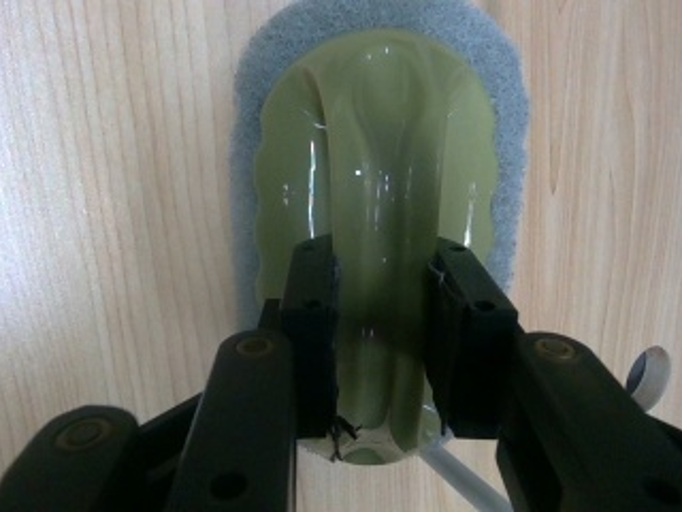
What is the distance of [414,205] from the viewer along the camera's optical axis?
0.312 ft

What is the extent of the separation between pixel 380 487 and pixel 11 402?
177 mm

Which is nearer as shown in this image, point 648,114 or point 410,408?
point 410,408

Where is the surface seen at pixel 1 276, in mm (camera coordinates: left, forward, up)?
(115, 153, -7)

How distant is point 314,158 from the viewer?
0.336 feet

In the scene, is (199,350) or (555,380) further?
(199,350)

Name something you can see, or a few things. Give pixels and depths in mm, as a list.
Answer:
- green scrubber (382,201): 95 mm

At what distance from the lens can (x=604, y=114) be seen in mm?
265

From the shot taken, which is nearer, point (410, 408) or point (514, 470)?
point (514, 470)

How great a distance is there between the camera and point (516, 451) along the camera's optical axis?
0.241ft

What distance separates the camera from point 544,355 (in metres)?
0.070

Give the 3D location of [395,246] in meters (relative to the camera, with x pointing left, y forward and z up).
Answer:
(-0.011, 0.096, 0.002)

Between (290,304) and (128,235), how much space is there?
0.116 metres

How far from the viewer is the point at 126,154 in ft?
0.537

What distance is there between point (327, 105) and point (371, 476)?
208 millimetres

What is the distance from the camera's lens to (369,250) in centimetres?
9.6

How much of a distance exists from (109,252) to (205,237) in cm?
3.5

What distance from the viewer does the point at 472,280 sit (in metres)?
0.085
